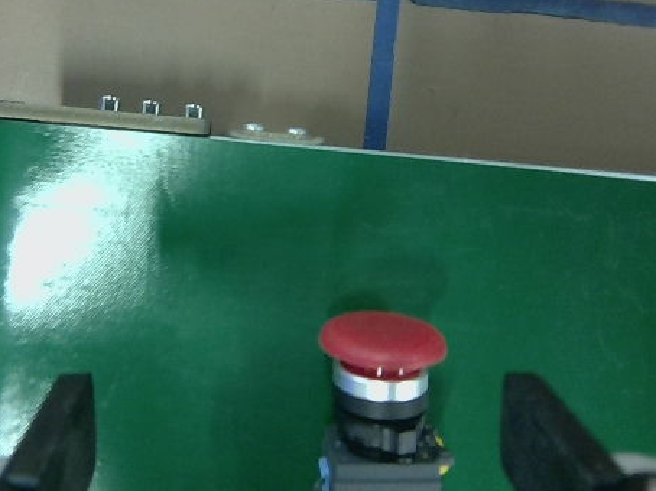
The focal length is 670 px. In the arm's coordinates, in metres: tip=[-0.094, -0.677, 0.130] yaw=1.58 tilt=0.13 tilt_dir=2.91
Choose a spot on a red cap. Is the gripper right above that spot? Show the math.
Red cap: at (382, 345)
Where the gripper would land: (284, 317)
Offset right in the picture ≈ 0.031 m
Offset up in the picture ≈ -0.006 m
Picture right, in the arm's axes = (cos(yaw), sin(yaw)) = (cos(1.58), sin(1.58)) = (-0.009, 1.000)
Picture up, in the arm's axes = (-sin(yaw), cos(yaw)) = (-1.000, -0.009)
Move = offset right × picture right + offset up × picture up = 0.031 × (-0.009, 1.000) + (-0.006) × (-1.000, -0.009) = (0.006, 0.031) m
New position = tip + move = (-0.094, -0.677) + (0.006, 0.031) = (-0.088, -0.646) m
Distance to move = √(0.006² + 0.031²) = 0.032 m
Lined up (within 0.02 m)? 0.032 ≥ 0.02, so no
